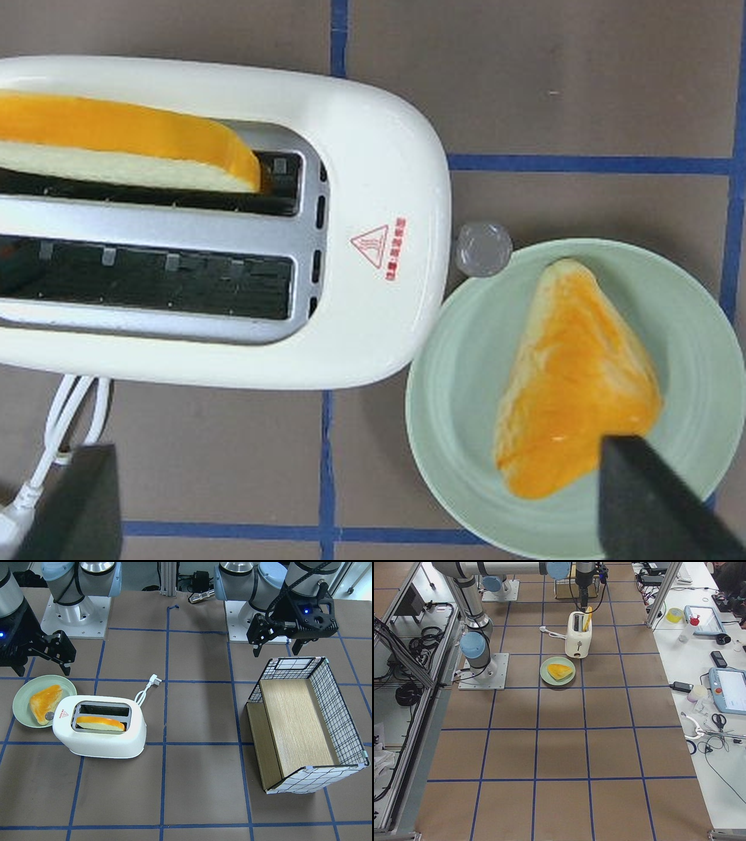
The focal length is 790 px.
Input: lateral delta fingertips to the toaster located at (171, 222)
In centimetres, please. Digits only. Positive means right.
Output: -6.2
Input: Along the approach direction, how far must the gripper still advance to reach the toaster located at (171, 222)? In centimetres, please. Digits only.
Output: 15.7
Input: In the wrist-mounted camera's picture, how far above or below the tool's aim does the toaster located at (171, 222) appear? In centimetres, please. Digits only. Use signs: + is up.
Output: +2.4
